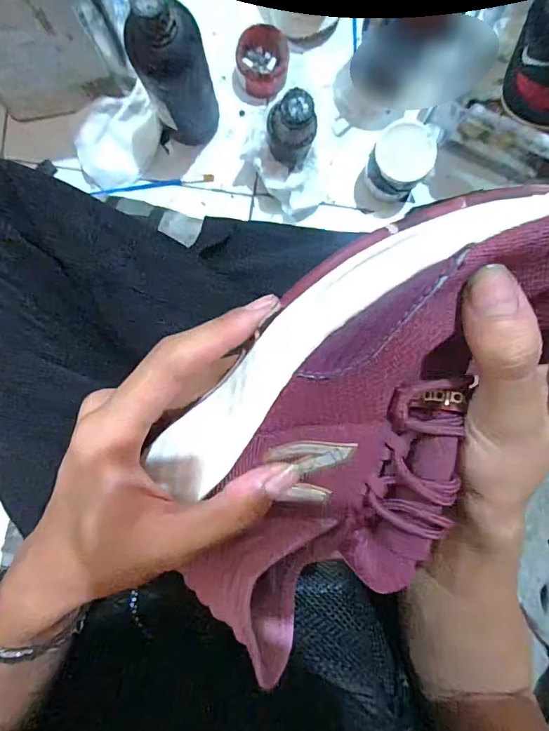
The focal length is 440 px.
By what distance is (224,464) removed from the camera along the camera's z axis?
0.190m

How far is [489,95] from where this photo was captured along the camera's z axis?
467 mm

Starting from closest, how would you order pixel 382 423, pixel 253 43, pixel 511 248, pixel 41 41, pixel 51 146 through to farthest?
pixel 511 248 < pixel 382 423 < pixel 41 41 < pixel 253 43 < pixel 51 146

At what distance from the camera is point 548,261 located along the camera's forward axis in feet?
0.440

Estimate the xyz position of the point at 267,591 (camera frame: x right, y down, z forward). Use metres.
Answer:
(-0.004, 0.122, 0.235)

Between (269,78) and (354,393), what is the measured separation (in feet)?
1.571

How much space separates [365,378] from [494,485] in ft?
0.254

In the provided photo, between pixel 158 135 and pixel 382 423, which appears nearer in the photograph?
pixel 382 423

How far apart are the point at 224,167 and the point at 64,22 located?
19.6 cm

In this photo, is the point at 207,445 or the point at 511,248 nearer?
the point at 511,248

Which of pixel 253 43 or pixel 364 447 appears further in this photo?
pixel 253 43

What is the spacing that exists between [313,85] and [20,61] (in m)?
0.309

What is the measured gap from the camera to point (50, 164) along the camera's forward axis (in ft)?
1.675

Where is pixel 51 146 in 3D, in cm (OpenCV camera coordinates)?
(-29.9, -29.4, 58.5)

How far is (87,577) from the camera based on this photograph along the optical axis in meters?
0.184

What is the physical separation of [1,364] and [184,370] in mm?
268

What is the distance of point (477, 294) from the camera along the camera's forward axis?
139 mm

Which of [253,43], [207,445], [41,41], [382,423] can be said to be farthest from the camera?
[253,43]

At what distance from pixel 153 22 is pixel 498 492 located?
41.2 cm

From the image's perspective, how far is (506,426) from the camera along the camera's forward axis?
6.23 inches

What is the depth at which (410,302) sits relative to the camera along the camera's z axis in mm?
136

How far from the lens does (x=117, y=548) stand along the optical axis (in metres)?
0.178

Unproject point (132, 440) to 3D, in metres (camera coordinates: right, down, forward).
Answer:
(-0.056, 0.029, 0.170)
